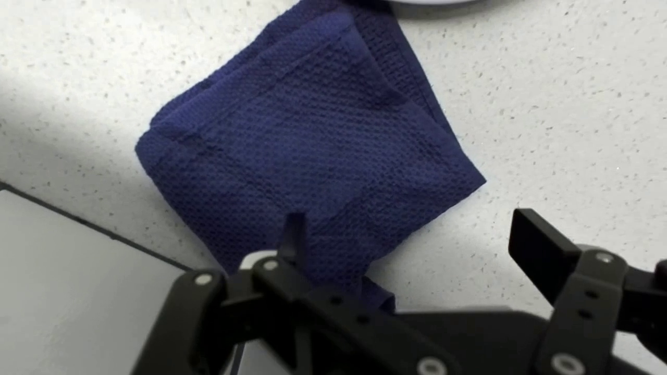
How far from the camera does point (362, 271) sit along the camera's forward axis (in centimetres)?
27.4

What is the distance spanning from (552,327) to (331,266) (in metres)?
0.196

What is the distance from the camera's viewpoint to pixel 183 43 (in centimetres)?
24.1

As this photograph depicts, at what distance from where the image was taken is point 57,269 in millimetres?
246

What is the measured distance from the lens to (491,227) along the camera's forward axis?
0.987 feet

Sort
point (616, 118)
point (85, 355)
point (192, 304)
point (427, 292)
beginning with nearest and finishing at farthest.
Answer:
point (192, 304), point (85, 355), point (616, 118), point (427, 292)

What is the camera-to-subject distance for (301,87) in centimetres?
24.6

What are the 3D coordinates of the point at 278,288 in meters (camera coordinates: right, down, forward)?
(-0.016, 0.028, 0.101)

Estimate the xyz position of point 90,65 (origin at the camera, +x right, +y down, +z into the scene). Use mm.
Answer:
(-158, -76, 244)

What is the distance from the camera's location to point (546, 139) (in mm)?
273

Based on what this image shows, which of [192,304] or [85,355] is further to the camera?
[85,355]

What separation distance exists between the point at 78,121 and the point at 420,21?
236 millimetres

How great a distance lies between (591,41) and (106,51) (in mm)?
312

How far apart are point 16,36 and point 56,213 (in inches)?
4.81

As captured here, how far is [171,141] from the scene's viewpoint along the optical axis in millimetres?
239

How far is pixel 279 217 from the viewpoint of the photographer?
25.3 cm

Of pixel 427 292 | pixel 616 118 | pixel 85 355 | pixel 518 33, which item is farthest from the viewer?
pixel 427 292

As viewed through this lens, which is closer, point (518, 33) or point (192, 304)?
point (192, 304)

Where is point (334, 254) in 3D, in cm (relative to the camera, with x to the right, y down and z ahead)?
(-0.2, 5.0, 26.6)

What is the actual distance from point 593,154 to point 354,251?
0.618 ft

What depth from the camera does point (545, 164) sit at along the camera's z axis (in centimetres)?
28.0

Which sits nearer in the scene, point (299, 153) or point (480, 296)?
point (299, 153)

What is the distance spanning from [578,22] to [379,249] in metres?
0.197
